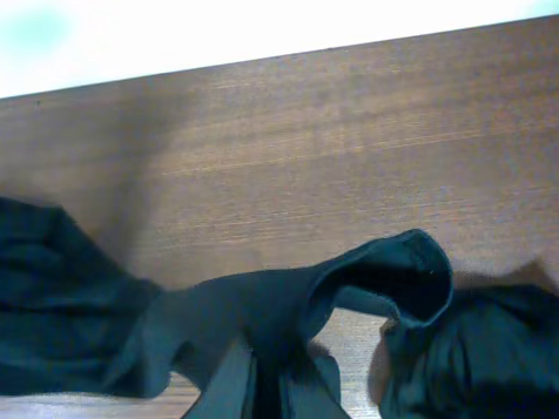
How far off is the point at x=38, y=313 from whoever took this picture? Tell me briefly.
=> Estimated at 44.2 cm.
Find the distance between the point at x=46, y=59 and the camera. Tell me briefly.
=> Its depth is about 46.0 cm.
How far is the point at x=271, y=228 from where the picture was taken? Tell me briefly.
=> I'd estimate 46.5 cm.
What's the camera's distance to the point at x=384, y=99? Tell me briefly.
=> The camera is 48.6 cm from the point at x=384, y=99.
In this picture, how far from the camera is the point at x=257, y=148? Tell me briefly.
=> 48.6 cm or so.
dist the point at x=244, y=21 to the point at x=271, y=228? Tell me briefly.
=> Best guess: 24.4 cm.
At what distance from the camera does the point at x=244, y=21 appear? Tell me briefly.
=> Looks like 43.7 cm.
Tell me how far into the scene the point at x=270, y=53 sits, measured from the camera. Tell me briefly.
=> It's about 50.0 cm away.
